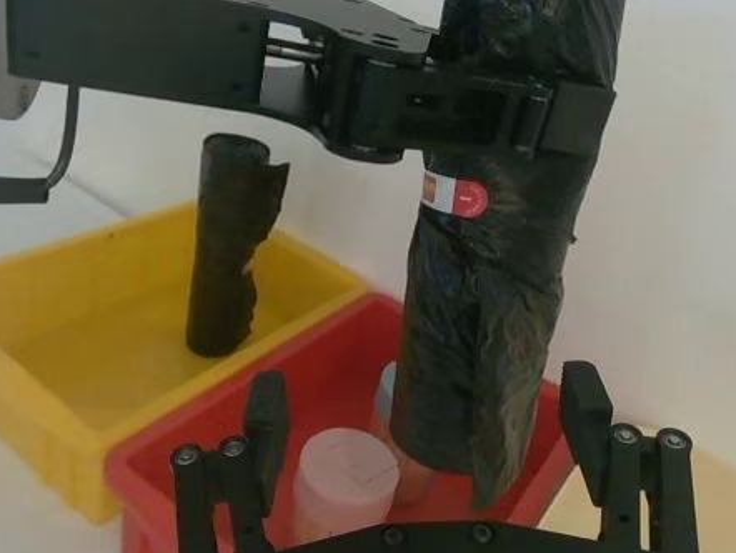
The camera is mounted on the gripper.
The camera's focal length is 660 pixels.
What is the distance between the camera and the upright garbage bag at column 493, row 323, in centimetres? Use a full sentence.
The camera sees the upright garbage bag at column 493, row 323 at a depth of 18.8 centimetres.

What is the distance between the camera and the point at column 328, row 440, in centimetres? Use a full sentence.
The camera sees the point at column 328, row 440 at a depth of 33.8 centimetres.

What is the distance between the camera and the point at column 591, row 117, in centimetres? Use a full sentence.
The camera sees the point at column 591, row 117 at a depth of 17.1 centimetres.

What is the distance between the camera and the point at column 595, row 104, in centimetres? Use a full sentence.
The camera sees the point at column 595, row 104 at a depth of 17.0 centimetres.

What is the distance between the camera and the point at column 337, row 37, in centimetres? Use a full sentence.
The camera sees the point at column 337, row 37 at a depth of 13.9 centimetres.

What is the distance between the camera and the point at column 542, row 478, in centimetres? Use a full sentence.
The camera sees the point at column 542, row 478 at a depth of 36.4 centimetres.

